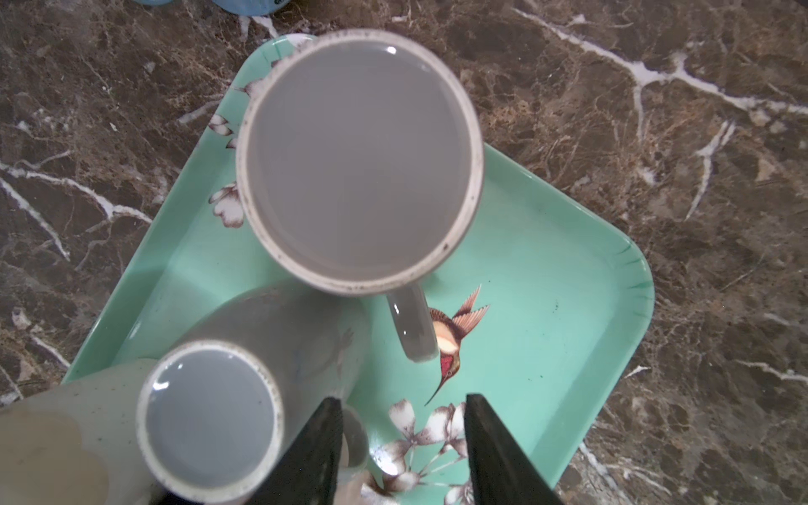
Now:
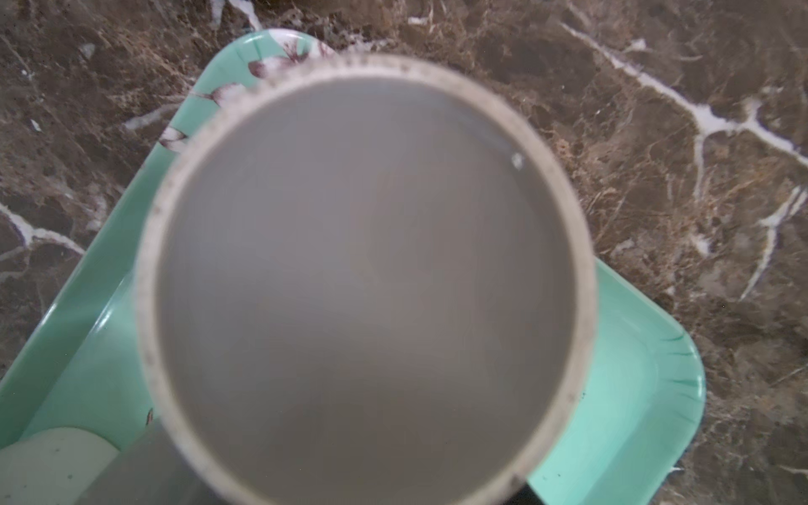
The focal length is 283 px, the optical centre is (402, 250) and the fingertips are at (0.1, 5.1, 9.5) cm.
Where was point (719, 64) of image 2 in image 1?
[648, 28]
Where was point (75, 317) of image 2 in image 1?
[150, 266]
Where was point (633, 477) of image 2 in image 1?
[601, 369]
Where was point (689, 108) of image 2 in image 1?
[626, 65]
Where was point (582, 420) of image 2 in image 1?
[559, 329]
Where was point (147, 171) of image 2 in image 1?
[201, 148]
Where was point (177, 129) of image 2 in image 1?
[221, 115]
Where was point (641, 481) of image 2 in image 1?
[608, 369]
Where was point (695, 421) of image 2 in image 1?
[647, 315]
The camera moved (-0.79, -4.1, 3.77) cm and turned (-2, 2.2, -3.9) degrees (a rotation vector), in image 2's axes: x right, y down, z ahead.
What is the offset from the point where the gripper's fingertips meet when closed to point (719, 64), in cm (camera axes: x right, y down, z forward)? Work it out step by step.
In image 1: (648, 28)
Lens distortion: small
With the camera's turn undone = (648, 28) rotated by (2, -2.2, 3.9) degrees = (650, 36)
Parallax in x = 650 - 719 = -69 px
Pixels from centre = 650 - 402 = 248 px
Depth = (focal length * move right - pixels from centre * move ahead) / parallax = (283 * (-0.79) - 248 * 3.77) / (-69) = (-223.57 - 934.96) / (-69) = -1158.53 / (-69) = 16.8 cm
Right of the camera ~ 18.9 cm
Down from the camera ~ -10.4 cm
From the fingertips = (right, down, depth) - fingertips = (18.9, -10.4, 16.8) - (0.1, 5.1, 9.5) = (18.8, -15.5, 7.3) cm
Is that point where the fingertips would close? no
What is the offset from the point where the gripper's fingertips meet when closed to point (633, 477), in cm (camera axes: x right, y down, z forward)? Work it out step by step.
In image 1: (601, 369)
Lens distortion: small
With the camera's turn undone = (601, 369) rotated by (2, -2.2, 3.9) degrees = (575, 367)
Parallax in y = 367 - 477 = -110 px
Pixels from centre = 367 - 250 = 117 px
Depth = (focal length * move down - pixels from centre * move ahead) / parallax = (283 * (-4.1) - 117 * 3.77) / (-110) = (-1160.3 - 441.09) / (-110) = -1601.39 / (-110) = 14.6 cm
Right of the camera ~ 12.0 cm
Down from the camera ~ 11.0 cm
From the fingertips = (right, down, depth) - fingertips = (12.0, 11.0, 14.6) - (0.1, 5.1, 9.5) = (11.9, 5.9, 5.1) cm
Is that point where the fingertips would close? no
